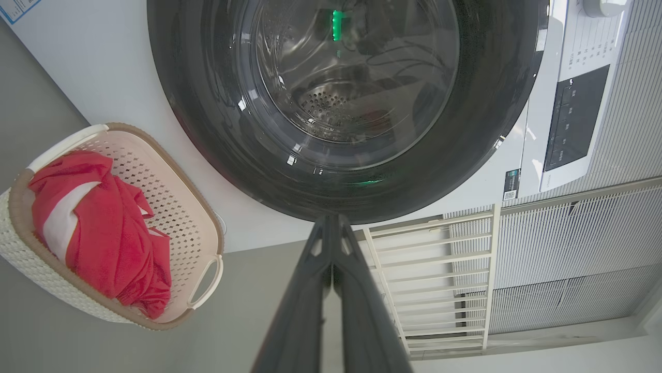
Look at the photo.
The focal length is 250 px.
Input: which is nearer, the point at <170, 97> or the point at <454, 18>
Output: point at <454, 18>
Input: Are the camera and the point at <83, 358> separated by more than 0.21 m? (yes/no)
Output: yes
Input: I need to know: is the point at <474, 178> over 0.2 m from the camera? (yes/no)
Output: yes
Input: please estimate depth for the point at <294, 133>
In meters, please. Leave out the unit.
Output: 0.43
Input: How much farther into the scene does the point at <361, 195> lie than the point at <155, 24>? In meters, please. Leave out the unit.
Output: 0.13
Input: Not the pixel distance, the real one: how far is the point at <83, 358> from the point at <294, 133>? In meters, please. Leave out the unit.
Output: 0.45
